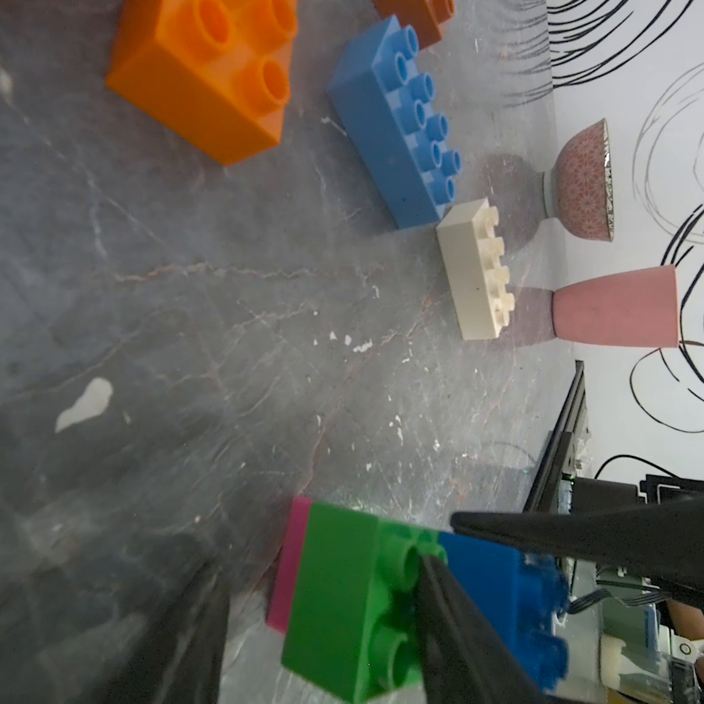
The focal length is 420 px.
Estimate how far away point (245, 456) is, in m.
0.109
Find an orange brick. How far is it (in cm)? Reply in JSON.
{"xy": [216, 48], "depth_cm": 7.9}
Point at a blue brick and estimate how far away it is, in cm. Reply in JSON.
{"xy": [502, 590], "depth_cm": 9.6}
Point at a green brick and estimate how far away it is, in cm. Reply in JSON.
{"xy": [340, 608], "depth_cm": 8.7}
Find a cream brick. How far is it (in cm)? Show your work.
Pixel: (476, 269)
Opposite edges: (447, 277), (506, 265)
Size in pixels = sqrt((506 - 447)^2 + (277 - 265)^2) = 60 px
True size ≈ 3.3 cm
Depth = focal length * true size / size in pixels = 420 * 3.3 / 60 = 23.1 cm
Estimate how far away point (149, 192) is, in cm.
9.1
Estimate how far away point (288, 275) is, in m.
0.125
